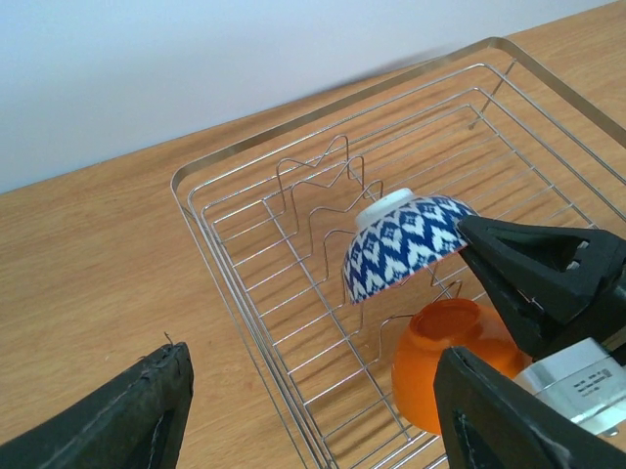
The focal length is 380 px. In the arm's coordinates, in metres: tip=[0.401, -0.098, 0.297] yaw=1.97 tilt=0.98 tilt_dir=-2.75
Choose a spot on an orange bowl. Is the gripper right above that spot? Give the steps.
Orange bowl: at (448, 322)
Where the gripper would land: (309, 427)
Gap right in the image ~ 0.102 m
Gap up in the image ~ 0.066 m
Image right, in the arm's axes = (cos(yaw), sin(yaw)) = (cos(1.97), sin(1.97)) = (-0.389, 0.921)
Image up, in the arm's axes = (-sin(yaw), cos(yaw)) = (-0.921, -0.389)
Move = gap right * image right + gap up * image up = 0.102 * (-0.389, 0.921) + 0.066 * (-0.921, -0.389) = (-0.100, 0.068) m
New position = tip + move = (0.401, -0.098) + (-0.100, 0.068) = (0.301, -0.030) m
Distance to move = sqrt((-0.100)**2 + 0.068**2) = 0.121 m
Lined up (within 0.02 m)? 0.121 >= 0.02, so no
